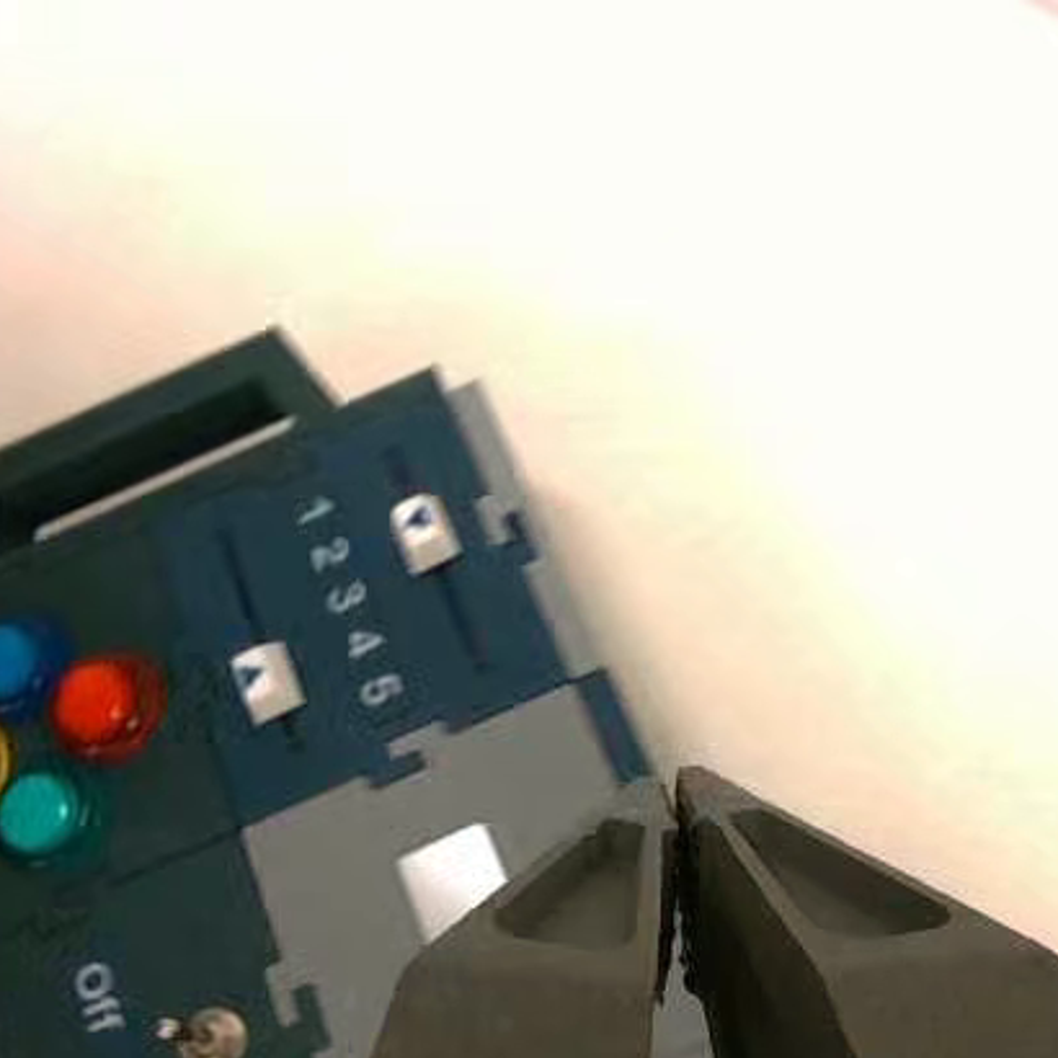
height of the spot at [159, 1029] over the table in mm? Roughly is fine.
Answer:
89
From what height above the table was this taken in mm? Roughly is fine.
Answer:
379
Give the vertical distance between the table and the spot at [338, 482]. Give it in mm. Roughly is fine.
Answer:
90
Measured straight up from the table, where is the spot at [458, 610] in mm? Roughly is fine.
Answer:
90
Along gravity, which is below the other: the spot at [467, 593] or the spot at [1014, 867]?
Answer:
spot at [1014, 867]
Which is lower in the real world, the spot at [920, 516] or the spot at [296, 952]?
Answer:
spot at [920, 516]
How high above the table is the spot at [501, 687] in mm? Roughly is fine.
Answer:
89
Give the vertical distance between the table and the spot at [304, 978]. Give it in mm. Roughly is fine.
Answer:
89
